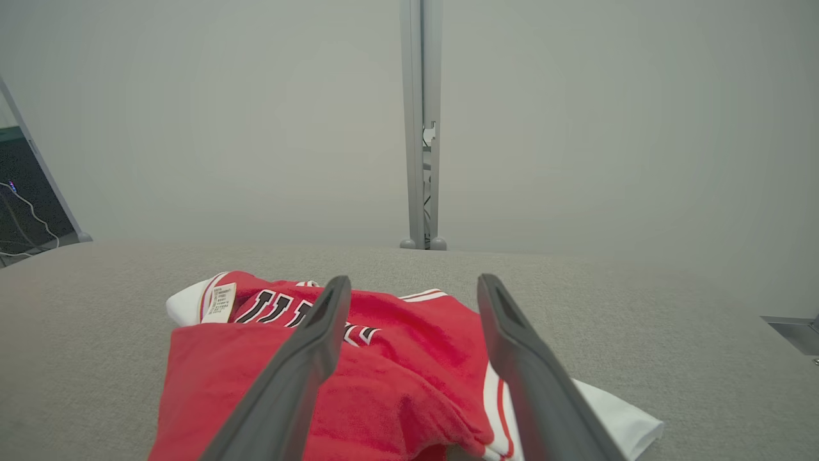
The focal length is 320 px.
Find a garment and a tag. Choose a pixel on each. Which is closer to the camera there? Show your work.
Garment: pixel (413, 399), depth ≈ 13.9 cm
Tag: pixel (220, 309), depth ≈ 22.7 cm
Compare the depths: 13.9 < 22.7
Closer to the camera: garment
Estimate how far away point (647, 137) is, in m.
0.595
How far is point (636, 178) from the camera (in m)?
0.635
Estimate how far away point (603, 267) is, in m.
0.406
